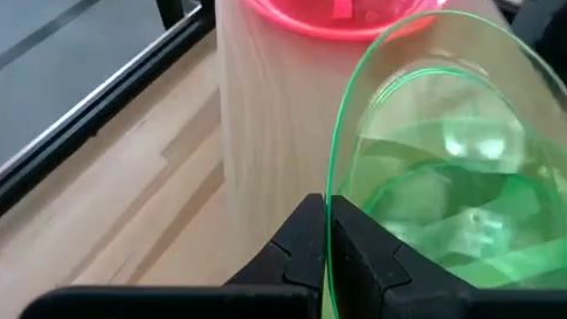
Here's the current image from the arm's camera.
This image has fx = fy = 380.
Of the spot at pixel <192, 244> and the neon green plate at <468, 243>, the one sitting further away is the spot at pixel <192, 244>.
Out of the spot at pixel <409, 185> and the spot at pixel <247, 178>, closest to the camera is the spot at pixel <409, 185>.
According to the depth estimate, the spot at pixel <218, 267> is 31.6 centimeters from the camera.
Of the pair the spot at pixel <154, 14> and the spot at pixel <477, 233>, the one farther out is the spot at pixel <154, 14>.
